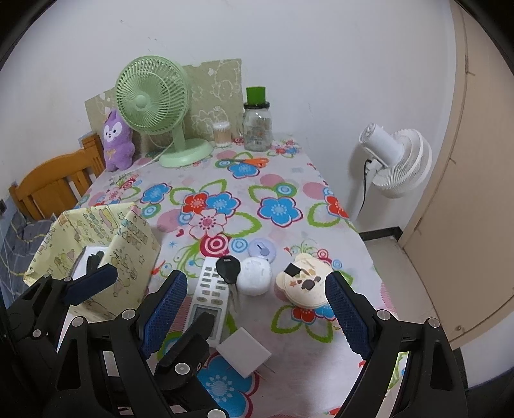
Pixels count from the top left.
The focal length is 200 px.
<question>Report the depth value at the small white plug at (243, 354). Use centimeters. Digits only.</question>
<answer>16.7</answer>
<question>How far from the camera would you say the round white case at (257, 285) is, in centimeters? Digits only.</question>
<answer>23.4</answer>
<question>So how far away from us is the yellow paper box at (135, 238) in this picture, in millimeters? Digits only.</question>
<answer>227</answer>
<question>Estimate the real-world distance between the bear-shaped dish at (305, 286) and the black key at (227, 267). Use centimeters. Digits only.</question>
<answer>10.2</answer>
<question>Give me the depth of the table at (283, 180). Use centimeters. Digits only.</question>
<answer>43.2</answer>
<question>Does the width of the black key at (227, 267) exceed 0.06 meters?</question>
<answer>No</answer>
